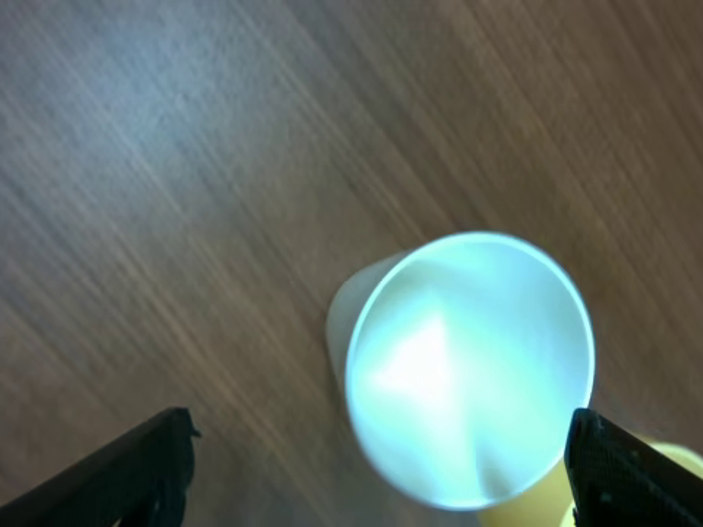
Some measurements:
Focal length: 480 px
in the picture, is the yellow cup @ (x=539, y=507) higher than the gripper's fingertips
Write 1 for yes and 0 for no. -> 0
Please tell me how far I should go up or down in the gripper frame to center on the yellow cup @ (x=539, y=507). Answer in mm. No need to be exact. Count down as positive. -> +66
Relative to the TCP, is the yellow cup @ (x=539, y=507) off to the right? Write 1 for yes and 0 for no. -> 1
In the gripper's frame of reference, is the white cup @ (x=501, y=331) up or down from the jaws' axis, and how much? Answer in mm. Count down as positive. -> +22
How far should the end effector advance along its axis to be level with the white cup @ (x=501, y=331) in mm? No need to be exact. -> 68
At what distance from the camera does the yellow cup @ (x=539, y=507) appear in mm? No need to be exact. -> 153
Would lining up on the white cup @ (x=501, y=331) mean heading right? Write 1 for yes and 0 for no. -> 1
